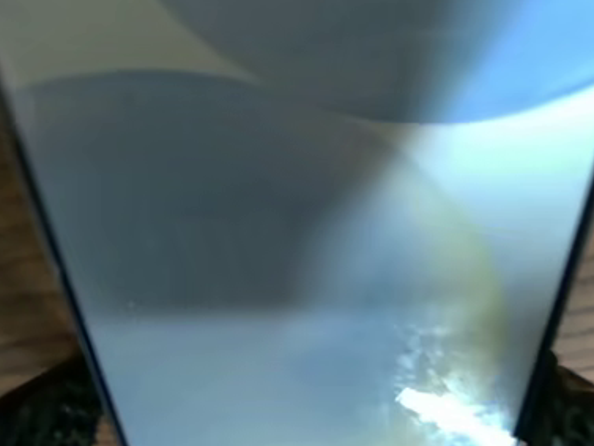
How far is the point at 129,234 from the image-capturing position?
6.9 centimetres

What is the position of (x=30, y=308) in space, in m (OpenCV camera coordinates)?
(-0.045, 0.014, 0.090)

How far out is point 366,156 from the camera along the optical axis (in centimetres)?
6.1

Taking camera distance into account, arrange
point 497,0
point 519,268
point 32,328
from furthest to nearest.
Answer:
1. point 32,328
2. point 519,268
3. point 497,0

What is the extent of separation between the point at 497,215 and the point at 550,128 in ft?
0.043

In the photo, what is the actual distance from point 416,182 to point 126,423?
0.066m

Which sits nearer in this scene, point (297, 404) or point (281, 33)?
point (281, 33)

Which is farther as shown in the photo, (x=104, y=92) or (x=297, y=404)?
(x=297, y=404)

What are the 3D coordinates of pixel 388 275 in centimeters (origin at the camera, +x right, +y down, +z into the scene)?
(1.3, 0.7, 7.2)

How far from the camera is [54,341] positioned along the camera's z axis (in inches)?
3.70

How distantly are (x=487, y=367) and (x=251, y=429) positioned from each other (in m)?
0.042

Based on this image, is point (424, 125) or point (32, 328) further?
point (32, 328)

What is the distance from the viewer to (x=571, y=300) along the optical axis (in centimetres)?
8.7

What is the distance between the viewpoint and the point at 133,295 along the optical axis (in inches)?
2.94

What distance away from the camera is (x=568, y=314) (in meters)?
0.089

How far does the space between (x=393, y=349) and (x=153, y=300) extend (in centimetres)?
3.7

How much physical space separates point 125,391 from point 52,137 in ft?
0.150

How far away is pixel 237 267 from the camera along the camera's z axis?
71mm

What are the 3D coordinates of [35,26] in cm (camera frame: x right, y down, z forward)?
(-2.7, -2.1, 5.4)

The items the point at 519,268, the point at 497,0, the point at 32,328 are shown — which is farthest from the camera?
the point at 32,328

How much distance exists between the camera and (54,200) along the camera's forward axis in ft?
0.217

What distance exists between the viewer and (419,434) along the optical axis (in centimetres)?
9.2

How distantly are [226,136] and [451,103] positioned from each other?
26mm
